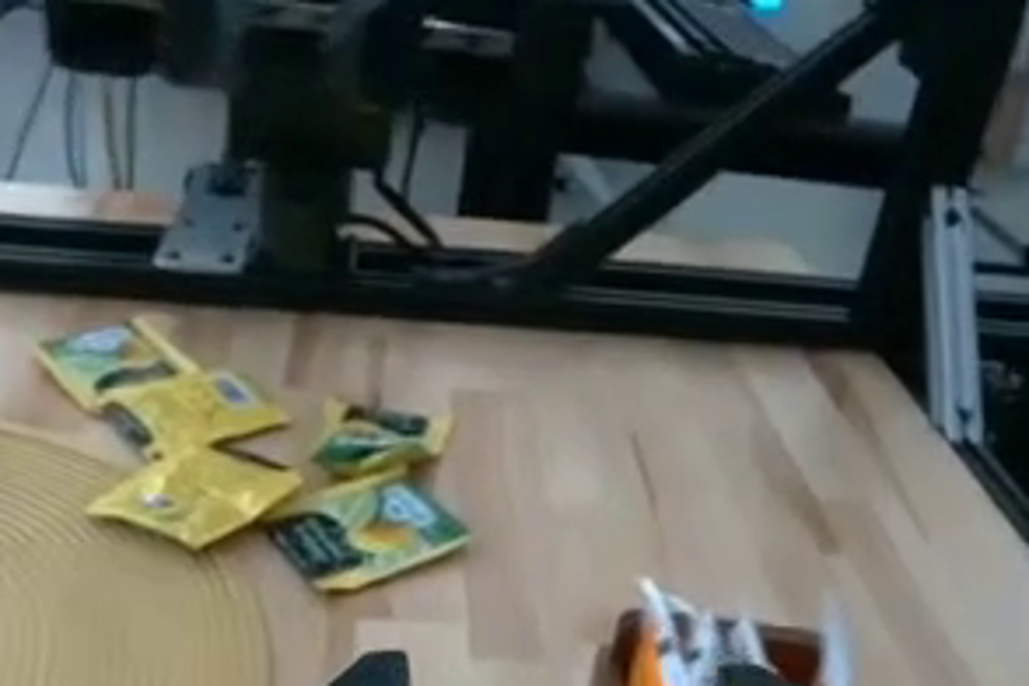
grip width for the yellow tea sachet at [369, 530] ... 3 inches
